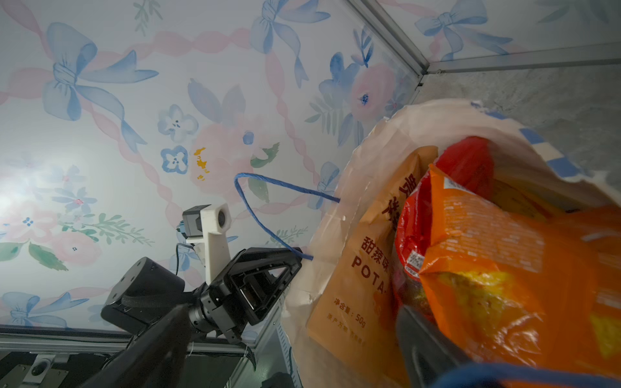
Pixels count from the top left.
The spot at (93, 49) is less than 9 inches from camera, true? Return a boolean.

False

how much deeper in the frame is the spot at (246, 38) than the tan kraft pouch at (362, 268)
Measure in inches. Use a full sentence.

The depth of the spot at (246, 38) exceeds that of the tan kraft pouch at (362, 268) by 9.2 inches.

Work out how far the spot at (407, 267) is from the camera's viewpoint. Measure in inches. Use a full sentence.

The distance between the lens and the spot at (407, 267) is 8.1 inches.

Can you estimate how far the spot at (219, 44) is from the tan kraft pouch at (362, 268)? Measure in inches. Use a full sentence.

Measured point to point, the tan kraft pouch at (362, 268) and the spot at (219, 44) are 18.6 inches apart.

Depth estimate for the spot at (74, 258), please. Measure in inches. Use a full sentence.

Measured from the camera, the spot at (74, 258) is 18.9 inches away.

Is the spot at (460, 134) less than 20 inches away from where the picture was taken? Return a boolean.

True

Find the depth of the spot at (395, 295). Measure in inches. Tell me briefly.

The spot at (395, 295) sits 9.2 inches from the camera.

